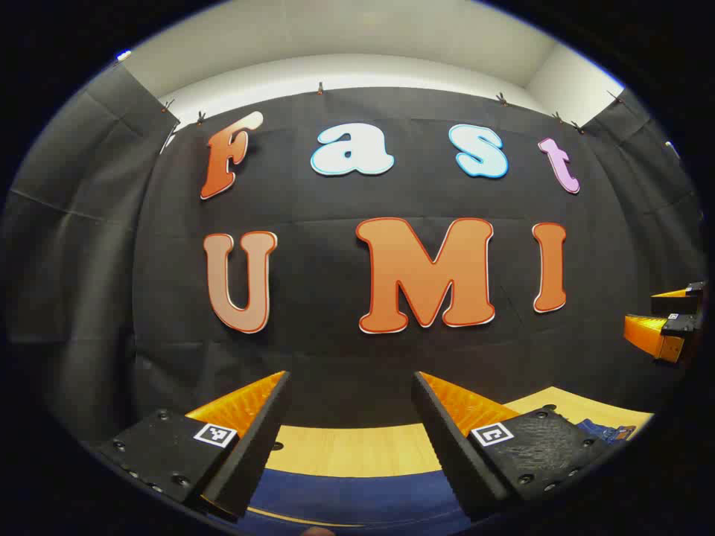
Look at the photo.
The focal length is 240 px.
### Let me know the depth of the wooden table at 351,451.
20 inches

### Measure the wooden table at 351,451 to the black cloth wall at 337,350, straight line.
15 inches

### Checking: how far is the black cloth wall at 337,350 from my camera right now?
24 inches

### How far into the scene is pixel 172,345, counting from the camera?
24 inches

### Tell me if pixel 479,290 is beyond 13 inches from the camera. Return a boolean.
true

